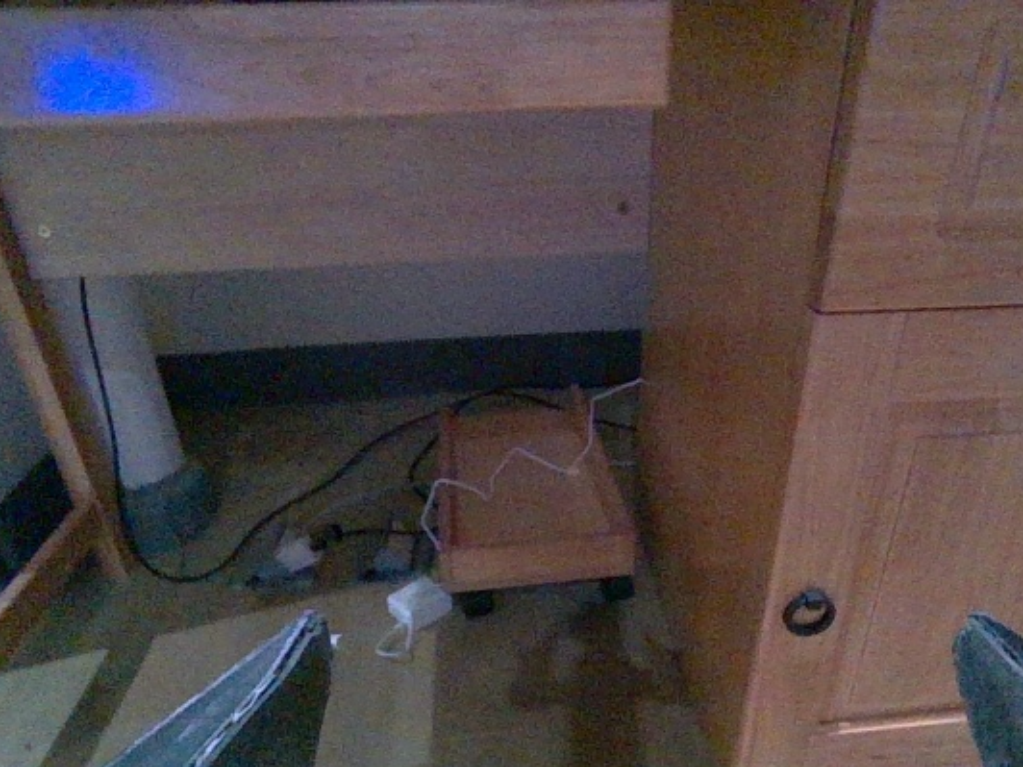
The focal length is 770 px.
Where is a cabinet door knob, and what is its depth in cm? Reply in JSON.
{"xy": [810, 614], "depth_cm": 59.9}
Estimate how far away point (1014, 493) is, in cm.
55.5
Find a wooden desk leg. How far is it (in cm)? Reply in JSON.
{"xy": [16, 296], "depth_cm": 86.9}
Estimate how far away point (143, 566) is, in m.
1.136
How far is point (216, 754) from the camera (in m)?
0.074
